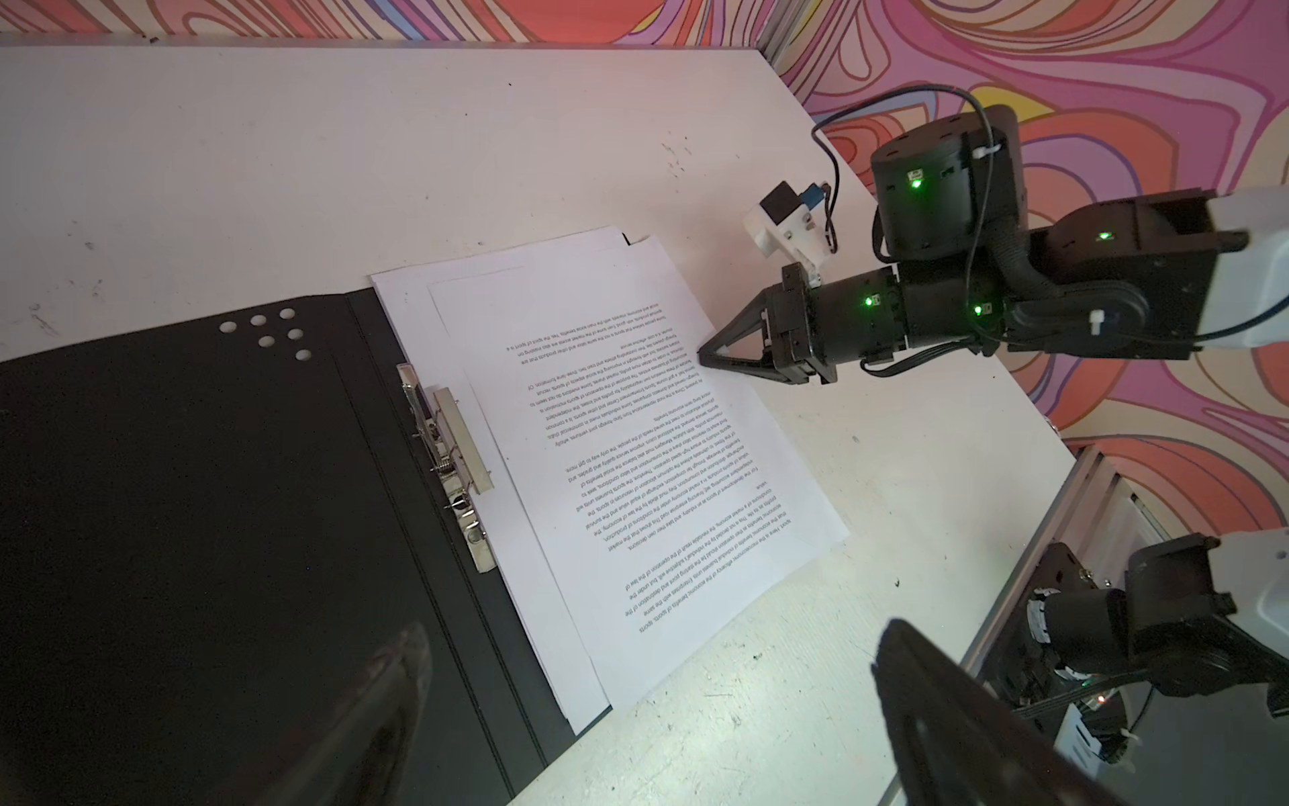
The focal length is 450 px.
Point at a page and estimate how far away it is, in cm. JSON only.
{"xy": [677, 508], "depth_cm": 33.9}
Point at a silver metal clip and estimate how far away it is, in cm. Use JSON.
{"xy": [440, 426], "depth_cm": 29.0}
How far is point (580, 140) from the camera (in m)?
0.468
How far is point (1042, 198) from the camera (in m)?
0.555
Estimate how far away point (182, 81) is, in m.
0.334
